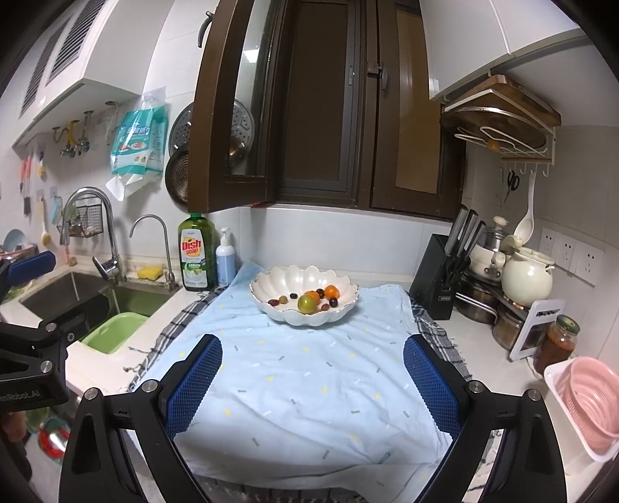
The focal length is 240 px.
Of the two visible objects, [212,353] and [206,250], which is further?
[206,250]

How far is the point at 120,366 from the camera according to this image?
1.082ft

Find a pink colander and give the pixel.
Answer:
[592, 402]

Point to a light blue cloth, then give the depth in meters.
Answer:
(306, 372), 0.416 meters

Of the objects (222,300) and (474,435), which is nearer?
(474,435)

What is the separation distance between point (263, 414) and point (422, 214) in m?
0.772

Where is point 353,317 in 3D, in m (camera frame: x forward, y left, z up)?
(0.611, -0.106, -0.134)

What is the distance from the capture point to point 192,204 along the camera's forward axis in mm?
431

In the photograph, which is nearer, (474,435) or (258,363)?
(474,435)

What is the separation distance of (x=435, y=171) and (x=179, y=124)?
89.8cm

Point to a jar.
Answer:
(557,343)

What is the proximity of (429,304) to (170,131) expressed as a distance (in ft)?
3.262

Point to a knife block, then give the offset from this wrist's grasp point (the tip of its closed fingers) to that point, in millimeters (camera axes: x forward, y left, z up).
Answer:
(439, 271), offset (440, -334, 23)

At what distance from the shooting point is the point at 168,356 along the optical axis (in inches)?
15.44

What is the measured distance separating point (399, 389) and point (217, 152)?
1.878 ft

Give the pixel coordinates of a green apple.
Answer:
(306,303)

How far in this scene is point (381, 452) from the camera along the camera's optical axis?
0.242 metres

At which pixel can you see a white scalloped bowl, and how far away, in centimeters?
(267, 281), 68.4 centimeters

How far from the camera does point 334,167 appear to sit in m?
0.807

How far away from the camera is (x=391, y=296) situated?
2.290 feet

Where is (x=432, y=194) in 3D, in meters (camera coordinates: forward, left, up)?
(0.745, -0.424, 0.254)

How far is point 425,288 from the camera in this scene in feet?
2.098

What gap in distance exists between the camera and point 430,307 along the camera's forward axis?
613mm
